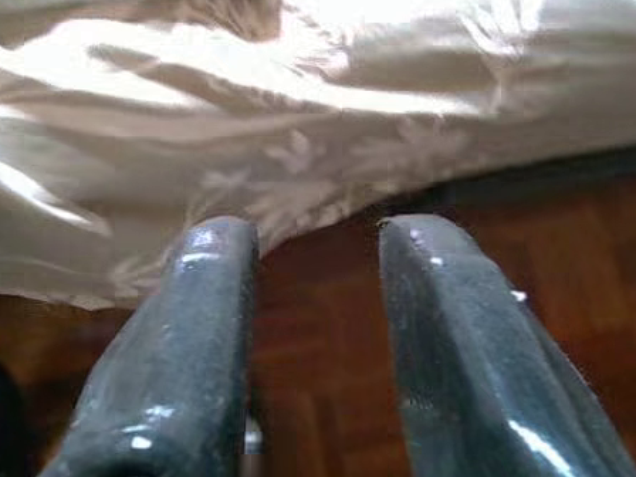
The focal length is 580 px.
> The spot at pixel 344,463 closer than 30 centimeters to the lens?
No
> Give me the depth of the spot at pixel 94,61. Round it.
That's 28 centimeters.
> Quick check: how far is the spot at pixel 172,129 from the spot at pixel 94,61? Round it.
5 centimeters or so.
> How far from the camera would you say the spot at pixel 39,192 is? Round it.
31 centimeters or so.
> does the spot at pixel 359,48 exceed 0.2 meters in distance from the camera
Yes
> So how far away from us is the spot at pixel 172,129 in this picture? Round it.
31 centimeters or so.
